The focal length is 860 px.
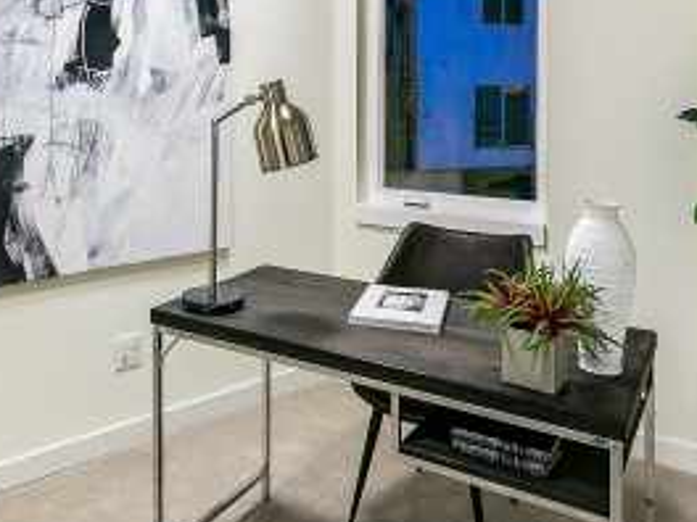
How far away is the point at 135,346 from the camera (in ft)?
10.7

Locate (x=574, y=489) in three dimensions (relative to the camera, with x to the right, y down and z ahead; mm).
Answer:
(435, 445, 1795)

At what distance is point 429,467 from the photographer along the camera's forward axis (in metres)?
1.89

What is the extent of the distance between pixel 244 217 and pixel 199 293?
4.68 ft

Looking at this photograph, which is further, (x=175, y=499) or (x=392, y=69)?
(x=392, y=69)

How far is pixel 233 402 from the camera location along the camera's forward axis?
368cm

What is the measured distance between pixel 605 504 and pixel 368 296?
815mm

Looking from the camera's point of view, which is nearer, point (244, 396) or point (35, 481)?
point (35, 481)

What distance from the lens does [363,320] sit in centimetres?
216

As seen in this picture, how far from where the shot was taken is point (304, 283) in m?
2.54

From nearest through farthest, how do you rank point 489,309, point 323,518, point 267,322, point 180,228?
point 489,309, point 267,322, point 323,518, point 180,228

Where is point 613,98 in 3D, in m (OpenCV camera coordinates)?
(0.97, -0.61, 3.31)

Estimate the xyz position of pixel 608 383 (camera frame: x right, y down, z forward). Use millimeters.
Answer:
(508, 240, 1808)

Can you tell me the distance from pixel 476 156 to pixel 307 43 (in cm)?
91

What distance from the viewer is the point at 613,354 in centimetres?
185

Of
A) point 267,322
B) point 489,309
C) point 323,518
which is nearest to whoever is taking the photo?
point 489,309

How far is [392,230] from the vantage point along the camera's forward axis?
398 centimetres

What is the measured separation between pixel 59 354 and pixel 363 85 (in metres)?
1.90

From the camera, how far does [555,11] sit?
341cm

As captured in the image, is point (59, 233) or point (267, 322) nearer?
point (267, 322)

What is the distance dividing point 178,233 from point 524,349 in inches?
74.0

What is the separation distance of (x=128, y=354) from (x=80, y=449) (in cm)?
38

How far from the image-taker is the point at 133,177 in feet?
10.2
